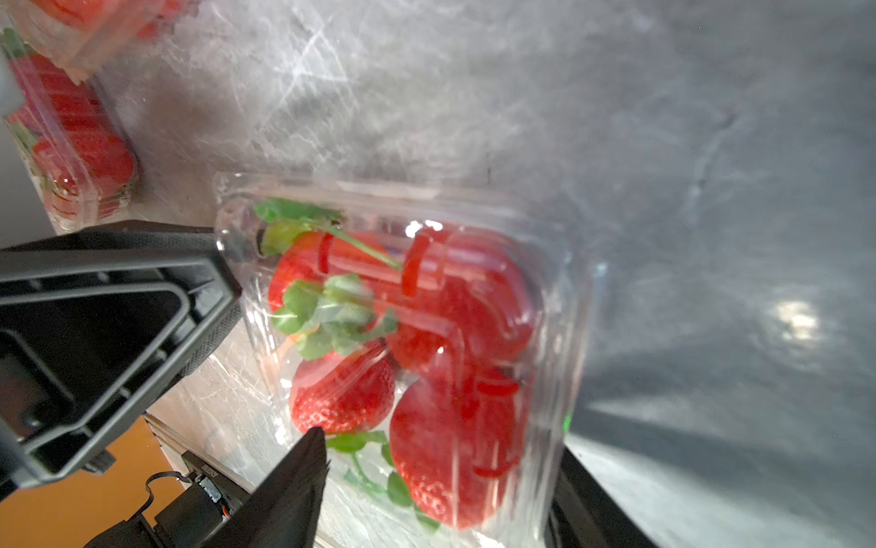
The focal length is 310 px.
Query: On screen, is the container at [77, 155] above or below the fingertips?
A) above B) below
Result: A
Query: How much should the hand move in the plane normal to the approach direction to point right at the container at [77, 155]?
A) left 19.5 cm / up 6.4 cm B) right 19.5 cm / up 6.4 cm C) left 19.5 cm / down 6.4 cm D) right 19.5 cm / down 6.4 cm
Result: A
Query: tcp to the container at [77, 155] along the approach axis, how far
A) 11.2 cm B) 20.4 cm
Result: A
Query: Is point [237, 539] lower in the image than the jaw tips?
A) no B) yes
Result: B
